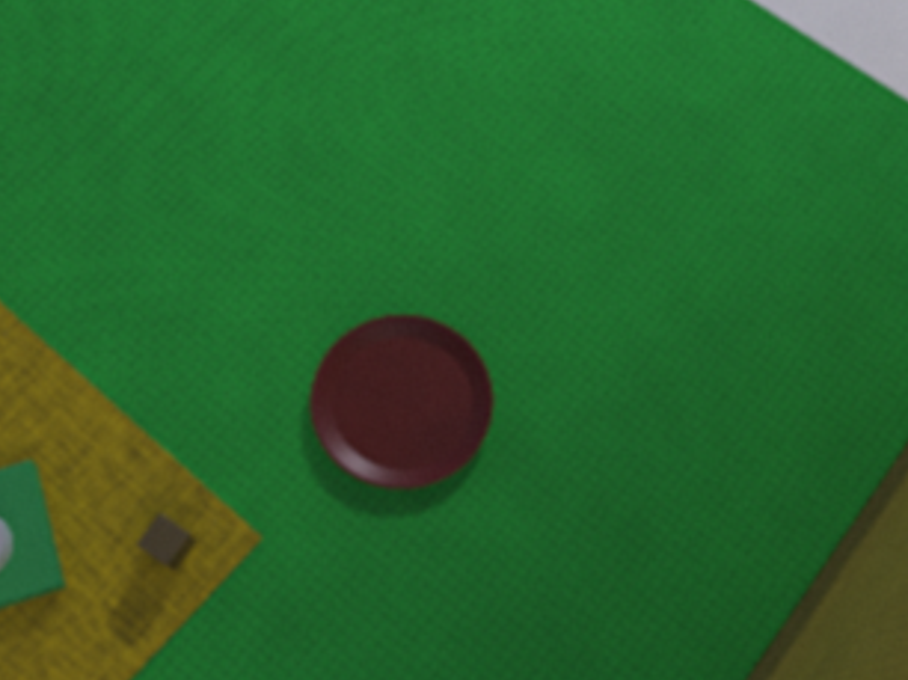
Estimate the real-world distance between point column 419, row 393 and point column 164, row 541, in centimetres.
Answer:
21.1 cm
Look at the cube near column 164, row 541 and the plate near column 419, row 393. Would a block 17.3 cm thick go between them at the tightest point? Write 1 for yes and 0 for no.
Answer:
0
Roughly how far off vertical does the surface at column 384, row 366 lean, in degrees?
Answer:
90°
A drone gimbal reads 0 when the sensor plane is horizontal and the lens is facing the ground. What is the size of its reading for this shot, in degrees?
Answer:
20°
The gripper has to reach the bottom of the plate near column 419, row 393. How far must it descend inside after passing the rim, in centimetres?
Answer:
0.7 cm
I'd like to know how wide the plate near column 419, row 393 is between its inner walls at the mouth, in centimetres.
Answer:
12.9 cm
